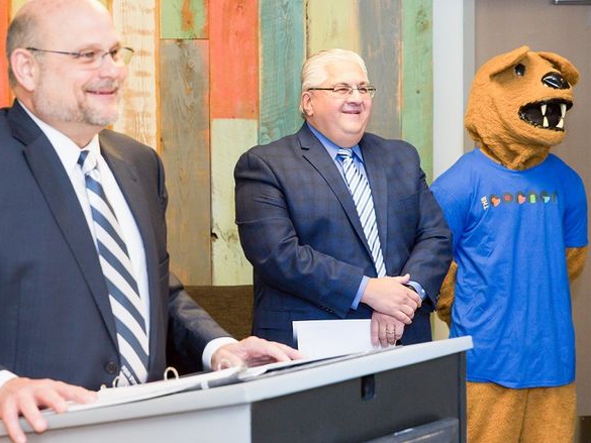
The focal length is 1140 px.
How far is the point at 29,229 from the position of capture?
6.06 ft

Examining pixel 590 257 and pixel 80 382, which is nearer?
pixel 80 382

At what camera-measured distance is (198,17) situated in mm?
4262

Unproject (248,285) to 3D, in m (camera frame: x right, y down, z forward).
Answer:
(-0.18, 0.24, 4.22)

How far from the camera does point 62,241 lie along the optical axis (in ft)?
6.12

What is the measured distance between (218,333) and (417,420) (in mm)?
512

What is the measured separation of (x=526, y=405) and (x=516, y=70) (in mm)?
1140

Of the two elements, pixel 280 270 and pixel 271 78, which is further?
pixel 271 78

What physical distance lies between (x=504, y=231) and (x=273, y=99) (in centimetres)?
105

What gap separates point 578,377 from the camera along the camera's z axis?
4.59 meters

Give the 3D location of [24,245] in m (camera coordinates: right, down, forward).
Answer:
(-0.44, 0.04, 1.84)

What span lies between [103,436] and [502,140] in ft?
8.81

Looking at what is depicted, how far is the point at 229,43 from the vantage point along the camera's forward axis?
14.0 feet

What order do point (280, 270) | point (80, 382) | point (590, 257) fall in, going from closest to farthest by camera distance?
point (80, 382)
point (280, 270)
point (590, 257)

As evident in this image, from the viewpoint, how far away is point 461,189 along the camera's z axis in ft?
12.5

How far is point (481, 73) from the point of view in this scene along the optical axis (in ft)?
13.0

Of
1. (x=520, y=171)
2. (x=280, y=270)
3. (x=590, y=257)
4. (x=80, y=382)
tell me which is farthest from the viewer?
(x=590, y=257)

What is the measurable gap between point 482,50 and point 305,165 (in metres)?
1.39

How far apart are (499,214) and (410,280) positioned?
2.19ft

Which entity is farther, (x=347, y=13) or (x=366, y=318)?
(x=347, y=13)

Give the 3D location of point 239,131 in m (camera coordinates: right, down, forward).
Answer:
(-0.21, -0.34, 4.29)

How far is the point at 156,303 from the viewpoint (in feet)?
6.50

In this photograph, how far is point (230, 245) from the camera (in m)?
4.30
